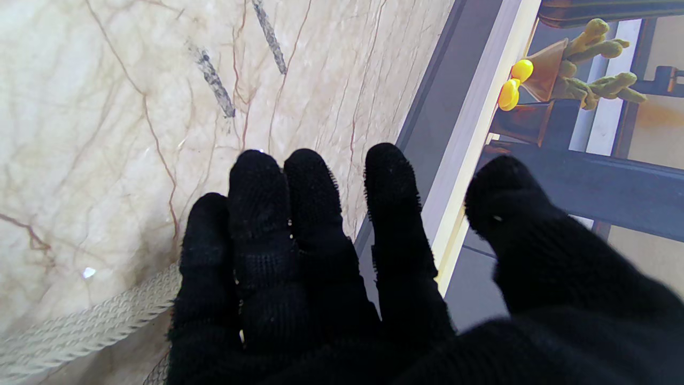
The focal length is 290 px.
Looking through the camera, point (548, 143) is about 39.7 cm away.
Seen from the camera, point (568, 68) lies at a depth of 42.1 cm.
The z-distance from the camera to point (174, 44) is 14.2 cm.
From the viewpoint of this photo, point (247, 222) is 9.0 cm away.
Along the camera's viewing axis, point (311, 259) is 9.9 cm out.
The distance from the camera to point (63, 346) comes out to 11.6 cm.
Looking through the camera, point (36, 366) is about 10.9 cm away.
Straight-line distance, point (568, 68) to point (36, 366): 60.0 cm.
